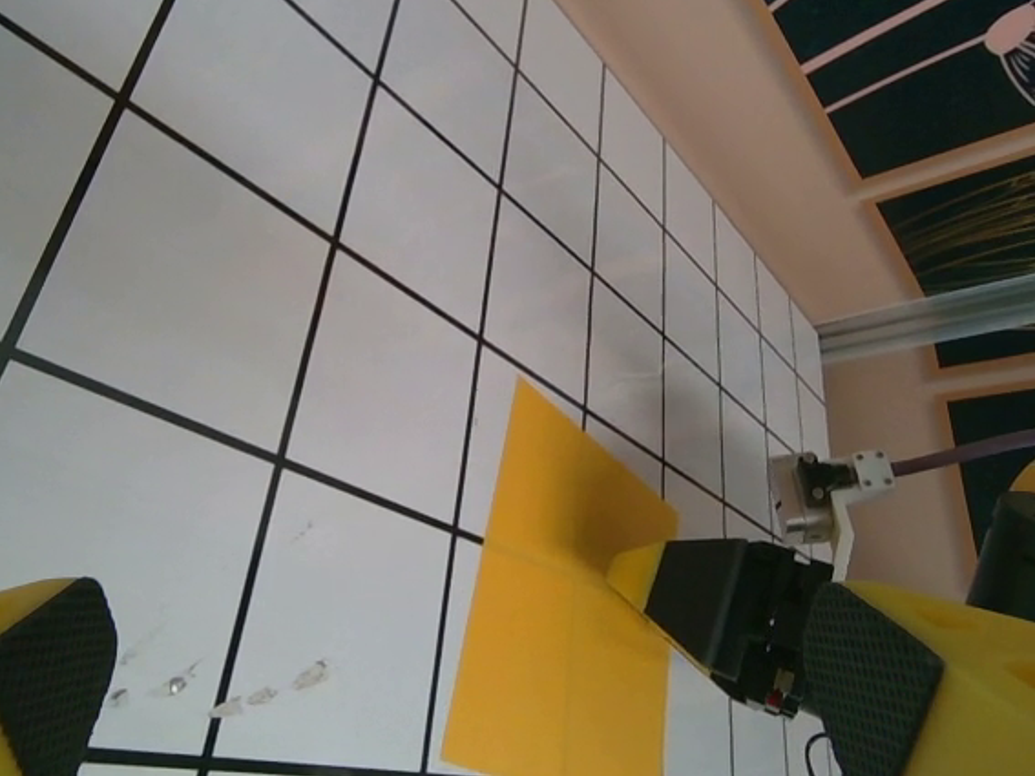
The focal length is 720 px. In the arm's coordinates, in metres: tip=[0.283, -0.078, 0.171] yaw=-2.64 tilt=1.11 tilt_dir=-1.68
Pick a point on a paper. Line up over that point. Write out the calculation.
Paper: pixel (572, 639)
Where the gripper would land: (6, 615)
Gap right in the image ≈ 0.275 m
Gap up in the image ≈ -0.010 m
Image right, in the arm's axes = (cos(yaw), sin(yaw)) = (cos(-2.64), sin(-2.64)) = (-0.877, -0.481)
Image up, in the arm's axes = (-sin(yaw), cos(yaw)) = (0.481, -0.877)
Move = gap right × image right + gap up × image up = 0.275 × (-0.877, -0.481) + (-0.010) × (0.481, -0.877) = (-0.246, -0.124) m
Goal = tip + move = (0.283, -0.078) + (-0.246, -0.124) = (0.037, -0.202) m
Distance to move = √((-0.246)² + (-0.124)²) = 0.275 m
Already lined up (within 0.02 m)? 0.275 ≥ 0.02, so no
